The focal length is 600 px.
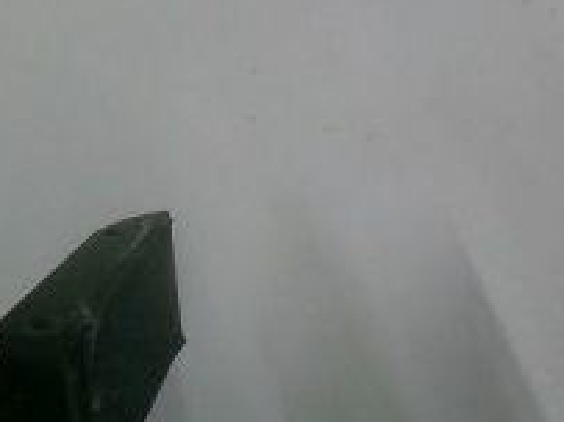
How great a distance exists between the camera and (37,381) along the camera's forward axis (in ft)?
0.230

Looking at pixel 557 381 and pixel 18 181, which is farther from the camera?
pixel 18 181

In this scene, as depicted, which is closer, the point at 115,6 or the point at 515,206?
the point at 515,206

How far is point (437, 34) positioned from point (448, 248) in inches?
2.33

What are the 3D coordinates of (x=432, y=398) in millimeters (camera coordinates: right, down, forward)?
(32, 40, 123)

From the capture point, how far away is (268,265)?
5.39 inches

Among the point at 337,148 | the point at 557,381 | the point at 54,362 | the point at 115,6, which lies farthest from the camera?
the point at 115,6

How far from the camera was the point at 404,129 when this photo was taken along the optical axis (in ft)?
0.482

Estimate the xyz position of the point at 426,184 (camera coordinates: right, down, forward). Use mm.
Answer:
(35, -6, 141)

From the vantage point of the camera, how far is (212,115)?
15.2cm

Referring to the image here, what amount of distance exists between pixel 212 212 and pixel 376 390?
55mm

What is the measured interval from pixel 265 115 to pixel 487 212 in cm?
5.9

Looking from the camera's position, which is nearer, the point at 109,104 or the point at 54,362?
the point at 54,362

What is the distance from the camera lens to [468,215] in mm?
137

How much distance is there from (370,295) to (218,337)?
0.034m

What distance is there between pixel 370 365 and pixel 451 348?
1.8cm

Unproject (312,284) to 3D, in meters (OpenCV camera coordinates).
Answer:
(0.007, 0.017, 0.134)

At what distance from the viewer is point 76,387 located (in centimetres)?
7.0

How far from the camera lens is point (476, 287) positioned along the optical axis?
13.1cm

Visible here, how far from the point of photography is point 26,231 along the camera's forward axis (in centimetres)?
14.5

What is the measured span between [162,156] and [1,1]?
0.065 meters

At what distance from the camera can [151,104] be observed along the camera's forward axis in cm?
15.5

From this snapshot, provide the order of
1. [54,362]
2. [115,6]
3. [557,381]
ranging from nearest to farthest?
[54,362] < [557,381] < [115,6]
